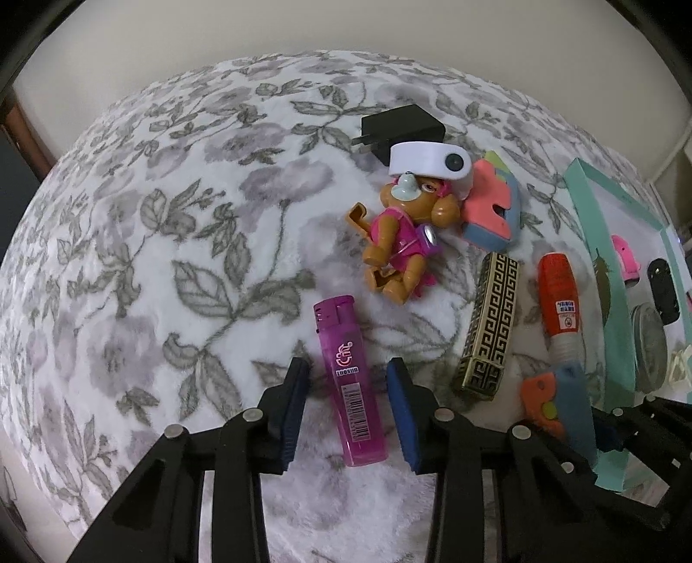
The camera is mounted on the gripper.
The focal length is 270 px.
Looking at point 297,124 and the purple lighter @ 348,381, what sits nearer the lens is the purple lighter @ 348,381.
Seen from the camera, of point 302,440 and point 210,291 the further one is point 210,291.
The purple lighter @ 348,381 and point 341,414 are 1.5cm apart.
